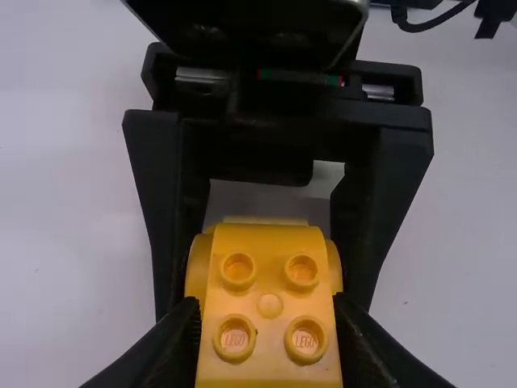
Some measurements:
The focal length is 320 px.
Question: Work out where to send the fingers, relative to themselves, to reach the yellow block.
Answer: Left 0.1 cm, up 1.4 cm, back 0.3 cm.

